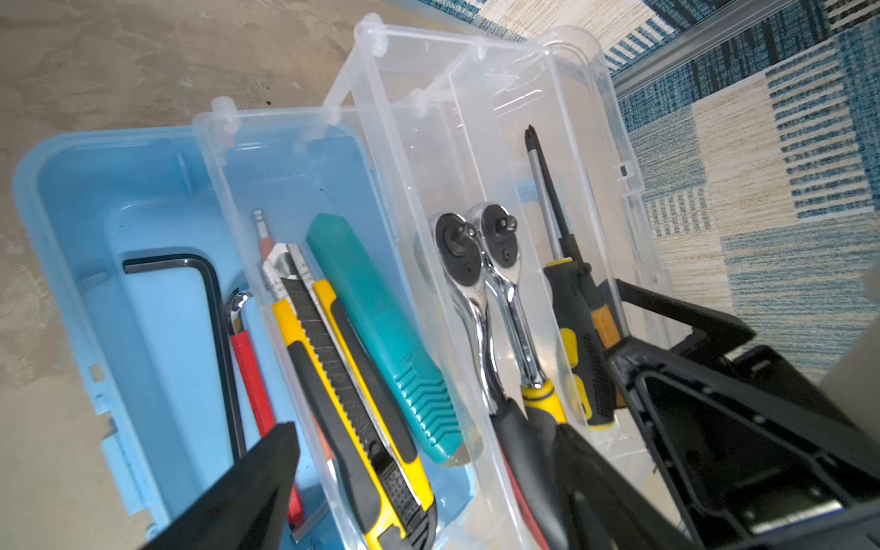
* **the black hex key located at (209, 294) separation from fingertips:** 7 inches.
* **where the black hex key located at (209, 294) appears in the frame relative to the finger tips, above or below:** Above.
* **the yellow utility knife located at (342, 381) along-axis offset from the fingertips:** 2 inches.
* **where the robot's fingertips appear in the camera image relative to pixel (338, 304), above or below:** Below.
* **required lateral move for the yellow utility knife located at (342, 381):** Left.
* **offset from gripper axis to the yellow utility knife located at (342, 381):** Left by 1 inch, down by 1 inch.
